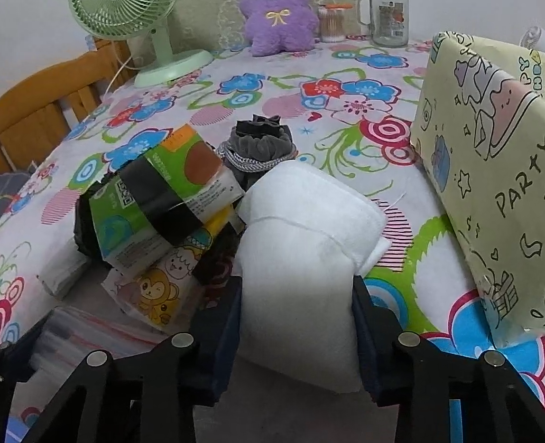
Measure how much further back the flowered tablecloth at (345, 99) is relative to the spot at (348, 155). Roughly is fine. ~7 cm
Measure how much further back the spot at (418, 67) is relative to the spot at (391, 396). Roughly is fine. ~29 cm
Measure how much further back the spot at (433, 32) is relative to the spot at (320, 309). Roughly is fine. ~42 cm
